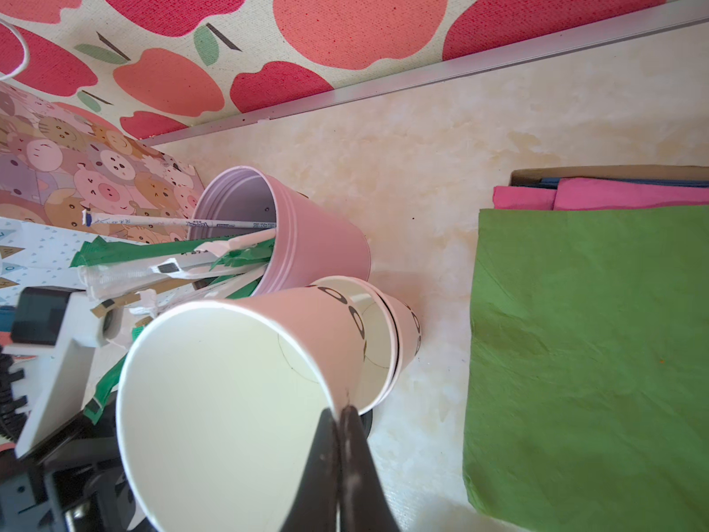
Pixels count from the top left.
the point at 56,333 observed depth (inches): 6.7
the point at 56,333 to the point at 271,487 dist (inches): 6.3
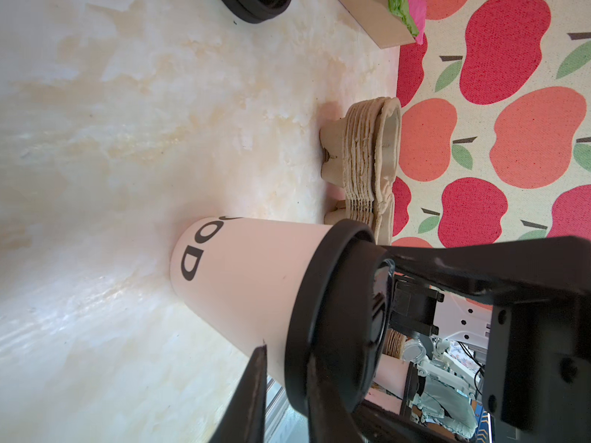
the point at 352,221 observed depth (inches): 4.6
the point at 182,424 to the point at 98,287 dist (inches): 5.1
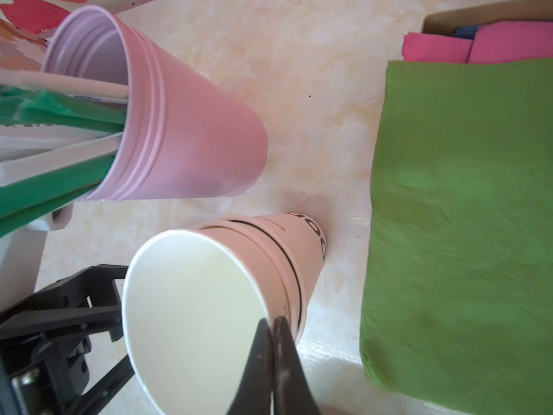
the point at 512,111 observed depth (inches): 5.6
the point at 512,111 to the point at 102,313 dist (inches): 10.5
